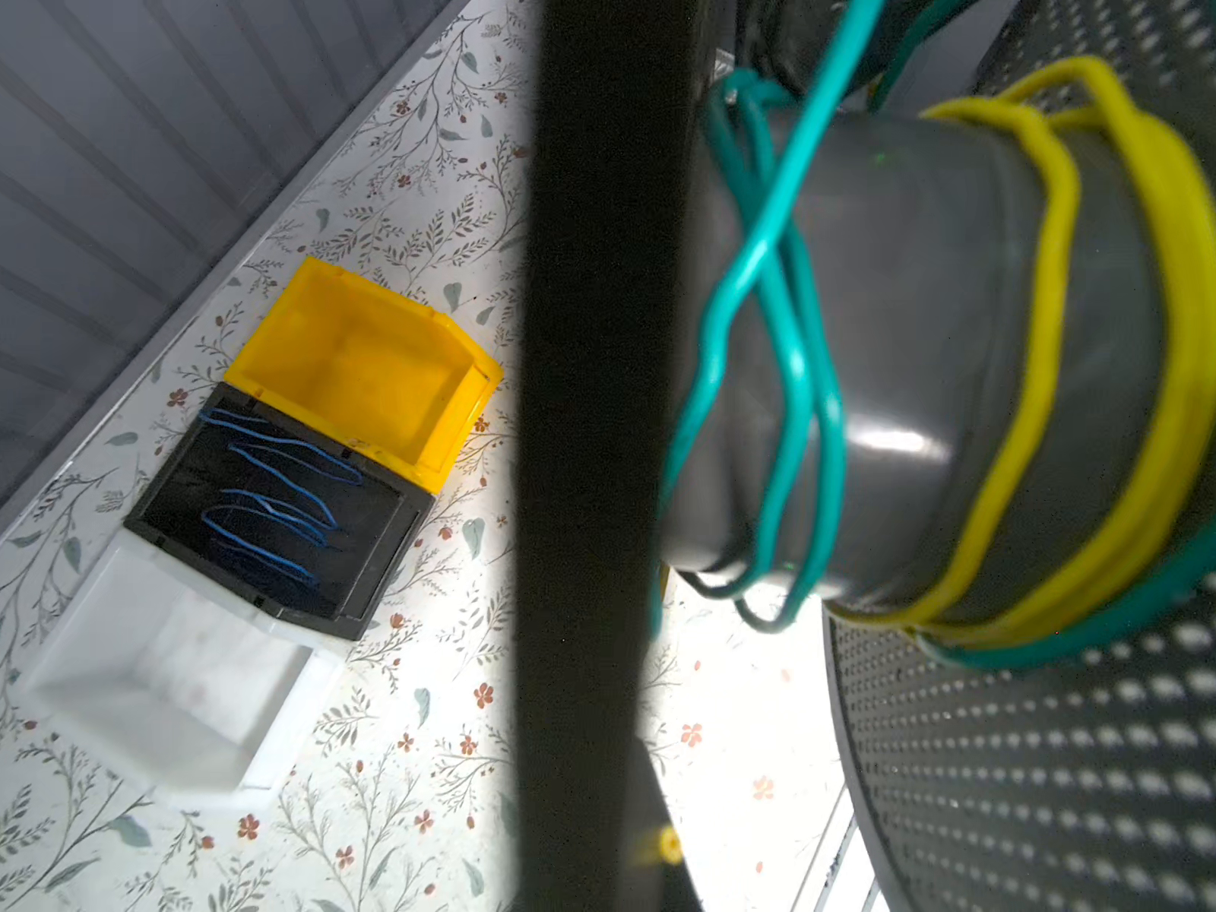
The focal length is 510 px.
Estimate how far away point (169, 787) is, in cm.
33.1
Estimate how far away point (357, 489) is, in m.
0.45
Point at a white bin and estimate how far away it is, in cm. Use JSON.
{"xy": [186, 685], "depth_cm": 41.4}
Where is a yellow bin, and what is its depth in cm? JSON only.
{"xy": [368, 365], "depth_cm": 47.2}
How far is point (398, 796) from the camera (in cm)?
39.7
